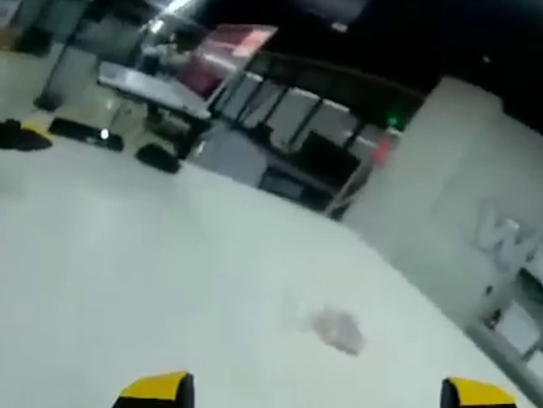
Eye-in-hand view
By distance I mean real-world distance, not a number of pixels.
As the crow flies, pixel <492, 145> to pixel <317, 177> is 1938 mm.
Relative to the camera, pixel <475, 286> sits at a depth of 2072 mm.
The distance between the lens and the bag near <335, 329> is 338 mm.
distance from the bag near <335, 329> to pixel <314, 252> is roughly 300 mm
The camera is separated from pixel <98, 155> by 434 mm.
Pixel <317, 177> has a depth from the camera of 2890 mm.
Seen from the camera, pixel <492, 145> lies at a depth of 2269 mm.
